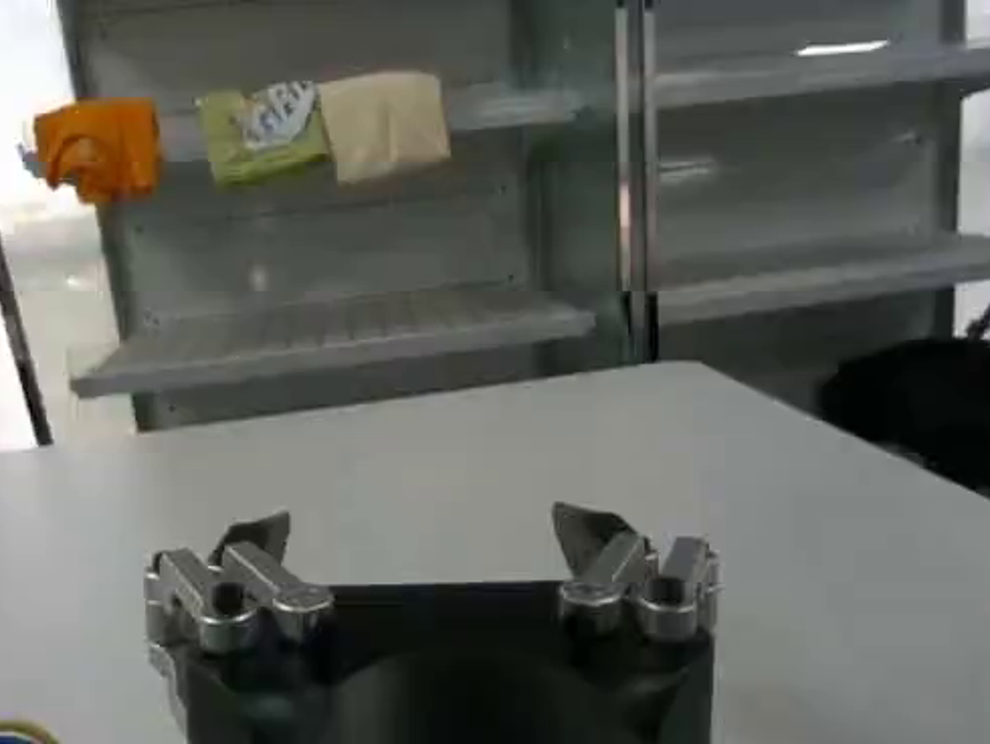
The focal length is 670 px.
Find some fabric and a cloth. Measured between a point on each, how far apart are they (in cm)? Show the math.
Fabric: at (265, 130), depth ≈ 104.9 cm
Cloth: at (100, 136), depth ≈ 102.3 cm
Difference in the image plane ≈ 25.1 cm
Depth difference = 104.9 − 102.3 = 2.6 cm
Distance = √(difference in the image plane² + depth difference²) = √(25.1² + 2.6²) = 25.2 cm
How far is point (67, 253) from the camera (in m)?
1.633
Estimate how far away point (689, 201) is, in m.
1.496
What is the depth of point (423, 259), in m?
1.498
